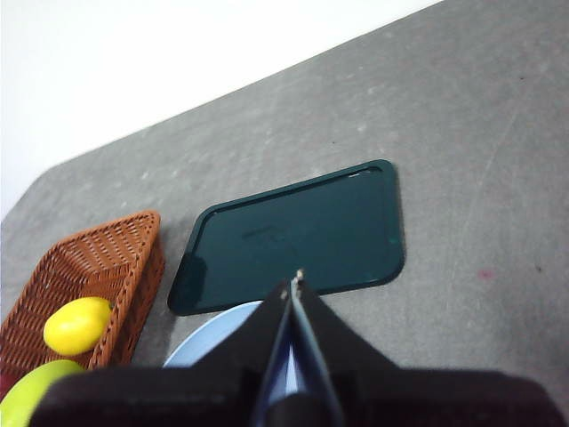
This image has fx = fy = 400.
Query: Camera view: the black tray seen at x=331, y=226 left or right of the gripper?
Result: right
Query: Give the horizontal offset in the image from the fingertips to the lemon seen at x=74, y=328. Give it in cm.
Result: 23 centimeters left
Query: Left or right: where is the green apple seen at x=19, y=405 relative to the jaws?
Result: left
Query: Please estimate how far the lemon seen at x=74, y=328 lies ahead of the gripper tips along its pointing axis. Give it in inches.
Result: ~9 inches
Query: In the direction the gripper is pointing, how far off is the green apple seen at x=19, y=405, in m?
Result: ~0.14 meters
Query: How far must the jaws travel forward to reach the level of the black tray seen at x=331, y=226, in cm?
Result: ~27 centimeters
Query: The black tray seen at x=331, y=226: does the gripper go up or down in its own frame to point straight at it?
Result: down
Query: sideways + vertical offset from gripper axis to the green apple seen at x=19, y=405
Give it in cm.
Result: 23 centimeters left / 20 centimeters down
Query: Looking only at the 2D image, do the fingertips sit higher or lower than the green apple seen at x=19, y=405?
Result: higher
